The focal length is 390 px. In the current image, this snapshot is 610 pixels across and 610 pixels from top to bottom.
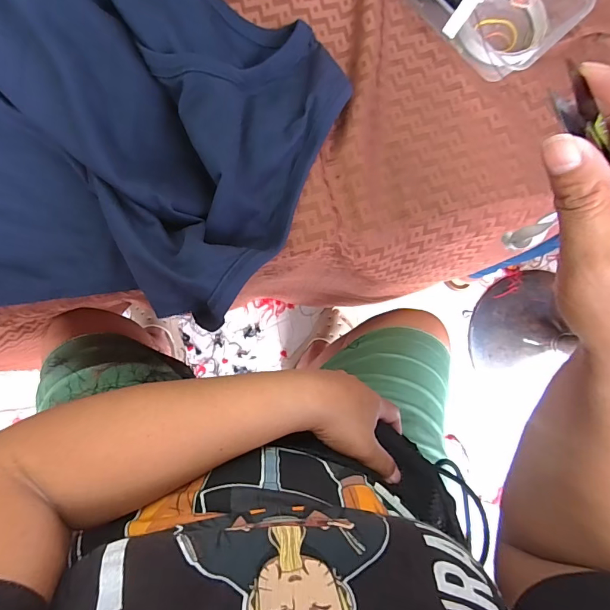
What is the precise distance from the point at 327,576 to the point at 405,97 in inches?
15.44

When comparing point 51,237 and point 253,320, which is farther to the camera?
point 253,320

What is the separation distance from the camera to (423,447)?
1.511 ft

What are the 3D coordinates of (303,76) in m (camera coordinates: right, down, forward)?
(-0.003, -0.206, 0.351)

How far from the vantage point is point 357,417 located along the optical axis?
1.026 ft

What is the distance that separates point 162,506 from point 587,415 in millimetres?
253

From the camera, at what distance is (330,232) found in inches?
13.58

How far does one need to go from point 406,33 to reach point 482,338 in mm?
822

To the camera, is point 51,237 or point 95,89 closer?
point 95,89

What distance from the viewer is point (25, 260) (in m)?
0.291

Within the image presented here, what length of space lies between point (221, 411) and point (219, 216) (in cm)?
14.3

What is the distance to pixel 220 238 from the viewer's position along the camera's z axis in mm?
302

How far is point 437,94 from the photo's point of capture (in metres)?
0.392

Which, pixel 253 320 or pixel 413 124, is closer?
pixel 413 124

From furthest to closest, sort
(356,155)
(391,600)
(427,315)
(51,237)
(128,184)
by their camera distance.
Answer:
(427,315), (356,155), (51,237), (128,184), (391,600)

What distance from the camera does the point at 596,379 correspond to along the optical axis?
0.209m

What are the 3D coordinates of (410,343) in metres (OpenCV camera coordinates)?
(0.136, 0.051, 0.541)

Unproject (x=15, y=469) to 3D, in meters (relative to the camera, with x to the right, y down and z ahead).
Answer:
(-0.154, 0.087, 0.194)

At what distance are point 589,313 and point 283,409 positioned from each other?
17.8cm

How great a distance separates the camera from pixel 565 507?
9.93 inches

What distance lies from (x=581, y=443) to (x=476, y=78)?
34.1 cm

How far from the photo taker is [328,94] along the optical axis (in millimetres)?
341

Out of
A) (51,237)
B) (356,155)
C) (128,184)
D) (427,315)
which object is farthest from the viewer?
(427,315)
